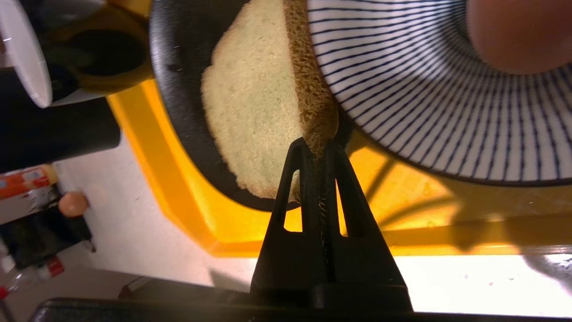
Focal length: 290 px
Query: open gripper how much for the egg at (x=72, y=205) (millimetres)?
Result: 67 mm.
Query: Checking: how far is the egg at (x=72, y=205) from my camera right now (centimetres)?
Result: 66.4 cm.
